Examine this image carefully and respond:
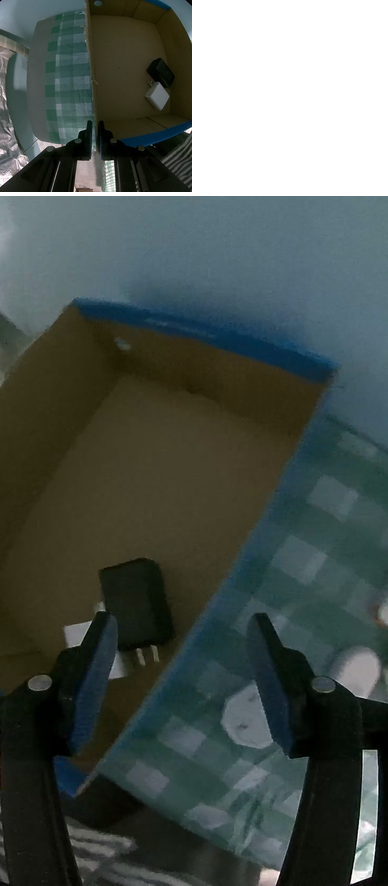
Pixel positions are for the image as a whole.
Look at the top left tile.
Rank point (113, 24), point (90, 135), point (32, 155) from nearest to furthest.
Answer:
point (90, 135) → point (113, 24) → point (32, 155)

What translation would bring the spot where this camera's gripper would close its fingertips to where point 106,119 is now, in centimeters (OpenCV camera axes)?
(2.8, 1.4, 7.0)

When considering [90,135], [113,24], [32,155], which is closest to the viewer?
[90,135]

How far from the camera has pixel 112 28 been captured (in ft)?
0.623

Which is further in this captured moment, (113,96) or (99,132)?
(113,96)

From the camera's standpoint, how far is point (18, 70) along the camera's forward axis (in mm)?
351

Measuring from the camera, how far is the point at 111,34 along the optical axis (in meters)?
0.191

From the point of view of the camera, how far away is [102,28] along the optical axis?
0.189 meters

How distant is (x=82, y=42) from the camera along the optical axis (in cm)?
19.3

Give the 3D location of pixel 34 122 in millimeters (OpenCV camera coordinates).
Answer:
(-171, 74, 205)

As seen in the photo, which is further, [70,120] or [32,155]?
[32,155]

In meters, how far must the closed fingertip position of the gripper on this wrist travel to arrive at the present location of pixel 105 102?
0.078

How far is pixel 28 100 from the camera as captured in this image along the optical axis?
201mm

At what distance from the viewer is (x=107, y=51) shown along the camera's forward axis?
7.61 inches

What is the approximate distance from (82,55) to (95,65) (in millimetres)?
41

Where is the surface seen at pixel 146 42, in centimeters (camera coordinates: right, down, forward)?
(14.0, -15.1, 19.2)

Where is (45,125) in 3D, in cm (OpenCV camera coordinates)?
(-13.3, 7.6, 20.5)

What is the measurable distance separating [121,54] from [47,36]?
0.211m

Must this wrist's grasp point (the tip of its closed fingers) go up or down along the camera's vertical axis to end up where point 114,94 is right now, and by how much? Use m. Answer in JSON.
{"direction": "up", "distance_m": 0.042}

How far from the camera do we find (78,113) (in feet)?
0.665

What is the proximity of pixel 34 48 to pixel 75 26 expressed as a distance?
131mm

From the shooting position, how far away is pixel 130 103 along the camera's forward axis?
0.656ft

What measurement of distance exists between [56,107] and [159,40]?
0.358m

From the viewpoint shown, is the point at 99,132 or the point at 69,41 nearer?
the point at 99,132

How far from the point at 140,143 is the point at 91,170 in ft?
3.942

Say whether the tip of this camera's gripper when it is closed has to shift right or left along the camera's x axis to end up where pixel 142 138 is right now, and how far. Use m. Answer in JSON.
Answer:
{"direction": "right", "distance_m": 0.070}

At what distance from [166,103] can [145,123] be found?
104mm
